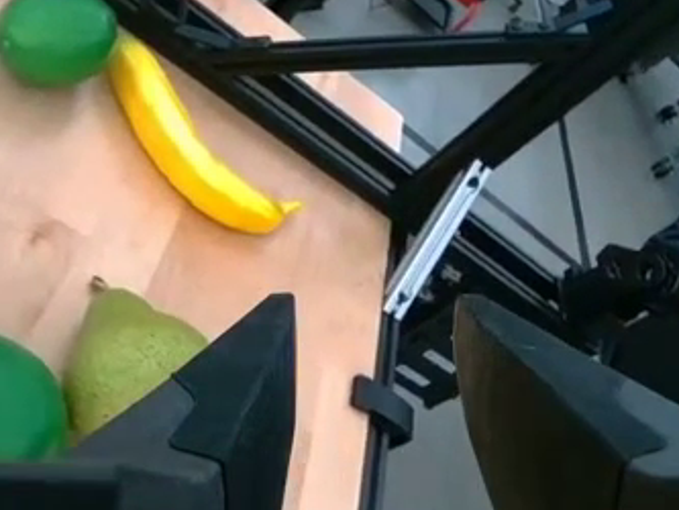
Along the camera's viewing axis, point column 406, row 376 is 763 millimetres out.
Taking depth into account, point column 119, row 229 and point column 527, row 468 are 382 millimetres apart.
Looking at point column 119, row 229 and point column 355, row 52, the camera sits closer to point column 119, row 229.
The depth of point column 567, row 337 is 717 millimetres.
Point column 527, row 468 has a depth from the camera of 80 millimetres.
